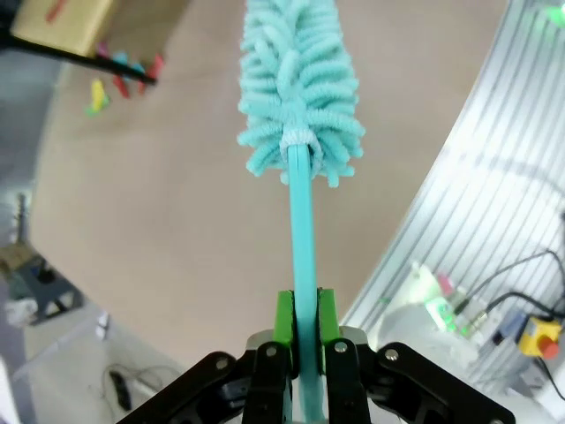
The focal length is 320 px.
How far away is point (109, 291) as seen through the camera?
0.50 m

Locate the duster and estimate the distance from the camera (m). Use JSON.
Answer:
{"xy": [299, 87], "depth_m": 0.135}

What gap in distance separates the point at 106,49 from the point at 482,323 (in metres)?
0.80

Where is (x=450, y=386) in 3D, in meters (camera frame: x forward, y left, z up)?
(0.079, -0.050, -0.051)

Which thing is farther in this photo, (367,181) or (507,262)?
(507,262)

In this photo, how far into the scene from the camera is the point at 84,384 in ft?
6.01

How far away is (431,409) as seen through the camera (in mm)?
78

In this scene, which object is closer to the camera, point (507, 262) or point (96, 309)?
point (507, 262)

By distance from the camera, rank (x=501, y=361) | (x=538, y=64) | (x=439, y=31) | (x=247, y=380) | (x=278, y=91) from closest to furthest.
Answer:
(x=247, y=380), (x=278, y=91), (x=439, y=31), (x=538, y=64), (x=501, y=361)

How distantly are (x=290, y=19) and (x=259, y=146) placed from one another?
69 mm

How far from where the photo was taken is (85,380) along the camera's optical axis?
181.7 centimetres

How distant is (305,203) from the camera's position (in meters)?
0.13

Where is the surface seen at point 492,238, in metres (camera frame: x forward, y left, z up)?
(0.511, -0.383, -0.038)

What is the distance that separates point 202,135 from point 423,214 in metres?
0.39

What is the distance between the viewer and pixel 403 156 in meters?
0.38

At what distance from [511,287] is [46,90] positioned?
7.536ft

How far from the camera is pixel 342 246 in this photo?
419 mm

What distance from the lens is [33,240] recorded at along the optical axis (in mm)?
519
